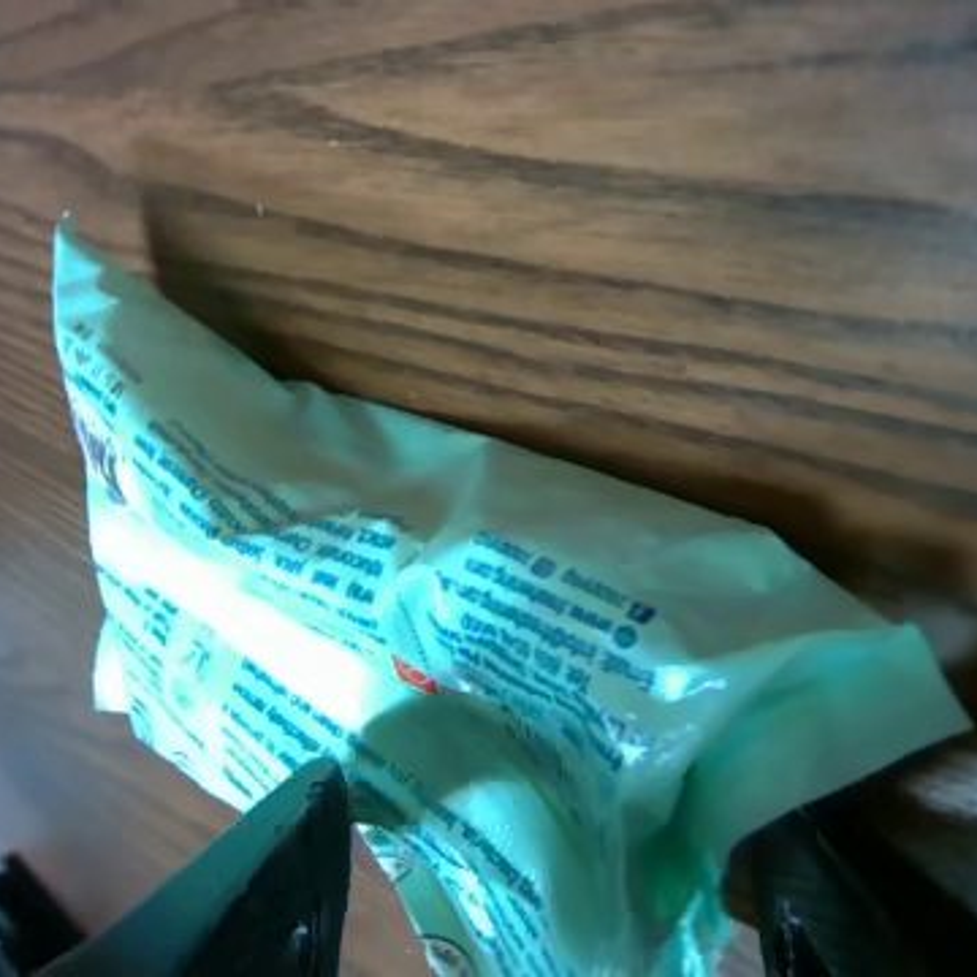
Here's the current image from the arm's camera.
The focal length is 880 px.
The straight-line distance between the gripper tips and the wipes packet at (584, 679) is 23 millimetres.
